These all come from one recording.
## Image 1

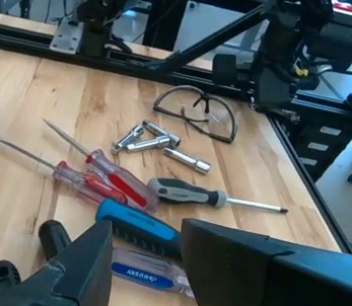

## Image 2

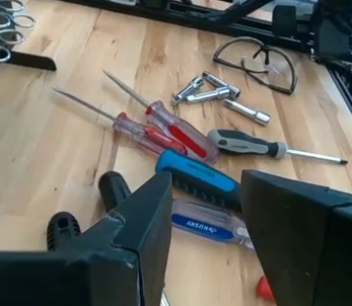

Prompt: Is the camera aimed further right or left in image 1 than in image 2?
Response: Right

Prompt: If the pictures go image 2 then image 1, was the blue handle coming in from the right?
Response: Yes

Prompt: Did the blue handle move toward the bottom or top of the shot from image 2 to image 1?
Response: Bottom

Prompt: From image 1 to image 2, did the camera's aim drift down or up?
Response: Down

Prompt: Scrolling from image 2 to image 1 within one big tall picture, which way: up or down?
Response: Up

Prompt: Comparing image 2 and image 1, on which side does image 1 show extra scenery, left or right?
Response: Right

